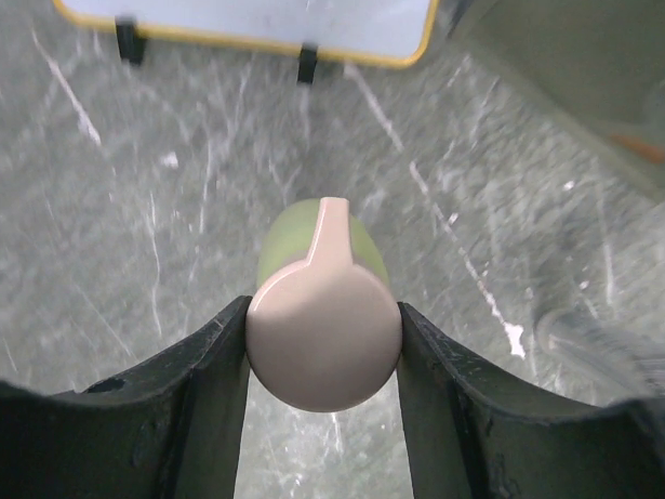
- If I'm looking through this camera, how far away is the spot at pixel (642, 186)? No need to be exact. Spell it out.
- Thirty-nine centimetres
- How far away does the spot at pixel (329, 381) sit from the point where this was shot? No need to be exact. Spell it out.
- Thirteen centimetres
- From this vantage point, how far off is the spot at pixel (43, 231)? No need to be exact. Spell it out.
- Thirty-eight centimetres
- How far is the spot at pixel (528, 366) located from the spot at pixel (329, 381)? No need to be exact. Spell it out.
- Thirty-four centimetres
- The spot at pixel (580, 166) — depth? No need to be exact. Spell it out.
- Thirty-nine centimetres
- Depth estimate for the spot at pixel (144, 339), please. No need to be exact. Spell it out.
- Thirty-nine centimetres
